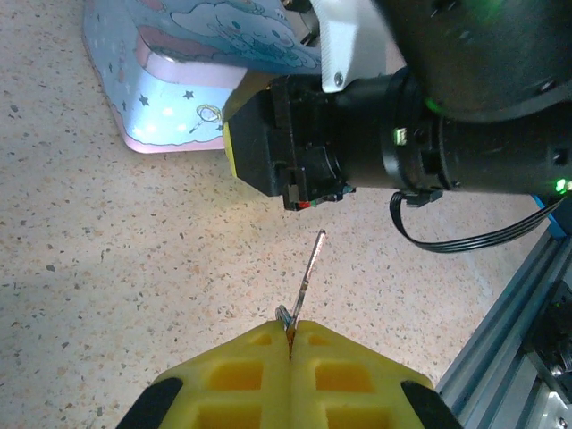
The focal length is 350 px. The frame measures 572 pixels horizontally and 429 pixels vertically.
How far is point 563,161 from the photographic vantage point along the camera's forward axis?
0.111 m

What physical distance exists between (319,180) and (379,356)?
111mm

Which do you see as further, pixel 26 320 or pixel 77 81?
pixel 77 81

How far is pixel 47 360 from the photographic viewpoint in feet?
0.521

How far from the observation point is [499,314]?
1.245 feet

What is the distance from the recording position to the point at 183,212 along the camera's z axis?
23.4 cm

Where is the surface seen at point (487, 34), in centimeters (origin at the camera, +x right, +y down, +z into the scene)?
(4.7, -4.2, 8.0)

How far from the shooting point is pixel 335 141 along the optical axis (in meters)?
0.172

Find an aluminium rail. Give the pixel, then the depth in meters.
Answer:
(524,328), 0.394 meters

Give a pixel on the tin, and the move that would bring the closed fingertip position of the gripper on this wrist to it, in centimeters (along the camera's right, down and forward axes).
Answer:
(170,98), offset (-6.9, -10.1, 10.9)

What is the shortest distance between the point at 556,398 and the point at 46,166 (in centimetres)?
49.7

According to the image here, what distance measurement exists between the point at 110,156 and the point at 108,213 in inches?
1.65

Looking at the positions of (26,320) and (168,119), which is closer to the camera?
(26,320)

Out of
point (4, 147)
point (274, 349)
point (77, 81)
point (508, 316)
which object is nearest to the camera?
point (274, 349)

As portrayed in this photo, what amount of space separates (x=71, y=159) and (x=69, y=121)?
1.19 inches

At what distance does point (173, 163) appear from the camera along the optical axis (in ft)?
0.821

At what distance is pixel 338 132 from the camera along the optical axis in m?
0.170

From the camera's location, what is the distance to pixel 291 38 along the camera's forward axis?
27.0cm

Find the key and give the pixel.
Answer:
(307, 278)

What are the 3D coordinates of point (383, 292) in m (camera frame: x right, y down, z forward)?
(0.084, 0.068, 0.299)
